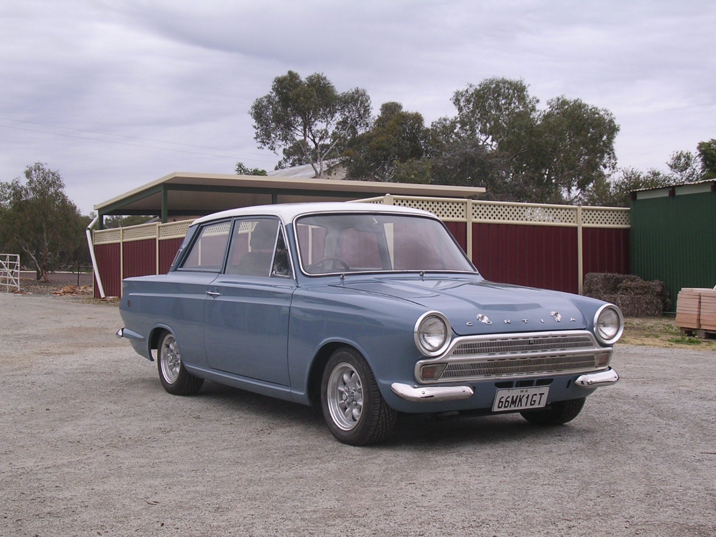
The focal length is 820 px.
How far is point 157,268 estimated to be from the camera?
2402cm

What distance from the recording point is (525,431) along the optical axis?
5867 millimetres

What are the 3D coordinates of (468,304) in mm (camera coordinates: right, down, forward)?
(700, 228, 5219)

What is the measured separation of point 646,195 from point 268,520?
16.2m

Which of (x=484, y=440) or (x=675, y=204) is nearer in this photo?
(x=484, y=440)

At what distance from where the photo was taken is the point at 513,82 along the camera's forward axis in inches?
2085

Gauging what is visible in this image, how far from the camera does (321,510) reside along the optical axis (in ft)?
13.1

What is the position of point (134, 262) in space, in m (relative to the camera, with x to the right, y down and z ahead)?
(-7.18, -0.18, 26.34)

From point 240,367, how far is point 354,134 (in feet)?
167

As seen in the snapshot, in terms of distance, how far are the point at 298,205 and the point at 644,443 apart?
3.06 meters

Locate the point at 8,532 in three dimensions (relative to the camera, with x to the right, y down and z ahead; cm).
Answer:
(-159, 120, 373)

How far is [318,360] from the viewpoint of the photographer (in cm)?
560

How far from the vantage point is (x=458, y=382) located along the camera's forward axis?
4957 mm

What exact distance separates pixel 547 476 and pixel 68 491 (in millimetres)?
2613

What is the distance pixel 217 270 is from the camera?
711cm

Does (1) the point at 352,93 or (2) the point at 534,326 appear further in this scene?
(1) the point at 352,93

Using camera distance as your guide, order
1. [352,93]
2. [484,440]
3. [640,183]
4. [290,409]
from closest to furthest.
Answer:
1. [484,440]
2. [290,409]
3. [640,183]
4. [352,93]

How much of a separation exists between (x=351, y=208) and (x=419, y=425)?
1751 millimetres

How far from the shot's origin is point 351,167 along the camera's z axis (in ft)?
171

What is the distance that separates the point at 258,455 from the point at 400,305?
4.29 feet

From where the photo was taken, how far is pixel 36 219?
44719 mm

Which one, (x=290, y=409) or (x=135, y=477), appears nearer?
(x=135, y=477)

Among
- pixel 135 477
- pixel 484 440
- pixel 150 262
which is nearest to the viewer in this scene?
pixel 135 477
